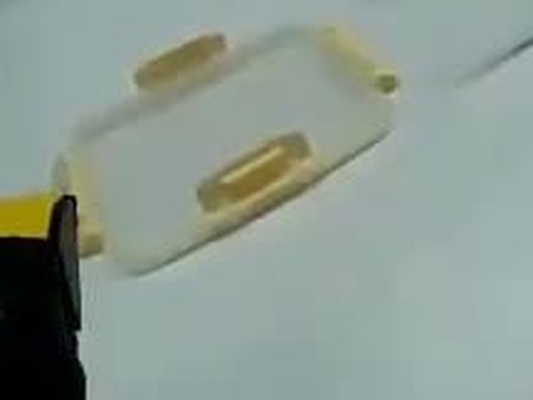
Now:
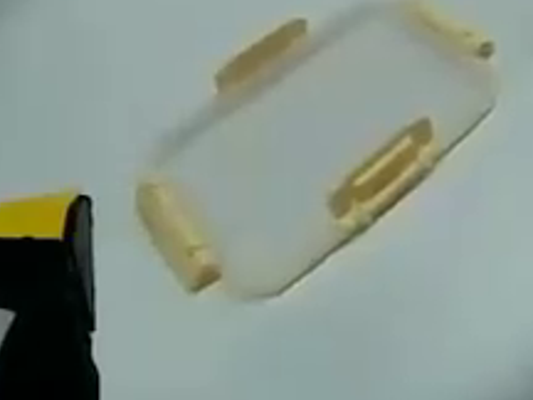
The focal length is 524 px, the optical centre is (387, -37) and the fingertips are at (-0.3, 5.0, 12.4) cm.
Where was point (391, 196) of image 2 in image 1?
[267, 200]
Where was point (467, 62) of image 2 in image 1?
[369, 94]
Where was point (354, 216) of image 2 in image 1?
[225, 212]
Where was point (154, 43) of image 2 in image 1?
[102, 45]
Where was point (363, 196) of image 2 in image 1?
[235, 195]
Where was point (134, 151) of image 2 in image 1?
[62, 133]
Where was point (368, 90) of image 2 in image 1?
[273, 106]
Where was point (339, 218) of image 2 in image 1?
[209, 212]
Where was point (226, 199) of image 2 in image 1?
[127, 183]
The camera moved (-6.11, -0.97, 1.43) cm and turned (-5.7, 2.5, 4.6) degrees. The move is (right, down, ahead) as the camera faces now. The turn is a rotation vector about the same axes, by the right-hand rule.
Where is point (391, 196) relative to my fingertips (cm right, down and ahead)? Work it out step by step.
Match in image 1: (267, 200)
Lens distortion: too large to triangulate
Depth ≈ 21.8 cm
Right of the camera ≈ 0.2 cm
Down from the camera ≈ 10.4 cm
From the fingertips = (right, down, depth) - fingertips = (0.2, 10.4, 21.8) - (-0.3, 5.0, 12.4) = (0.5, 5.4, 9.4) cm
Between the fingers? no
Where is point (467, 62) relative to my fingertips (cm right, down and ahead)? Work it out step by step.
Match in image 1: (369, 94)
Lens distortion: small
Corrected for the turn = (369, 94) rotated by (5.7, -2.5, -4.6) degrees = (355, 42)
Parallax in x = 355 - 467 = -112 px
Pixels from centre = 355 - 387 = -32 px
Depth = (focal length × move right - pixels from centre × move ahead) / parallax = (524 × (-6.11) - (-32) × 1.43) / (-112) = (-3201.64 - (-45.76)) / (-112) = -3155.88 / (-112) = 28.2 cm
Right of the camera = (x - centre x) × depth / focal length = (467 - 387) × 28.2 / 524 = 4.3 cm
Down from the camera = (y - centre y) × depth / focal length = (62 - (-37)) × 28.2 / 524 = 5.3 cm
From the fingertips = (right, down, depth) - fingertips = (4.3, 5.3, 28.2) - (-0.3, 5.0, 12.4) = (4.6, 0.3, 15.8) cm
Between the fingers? no
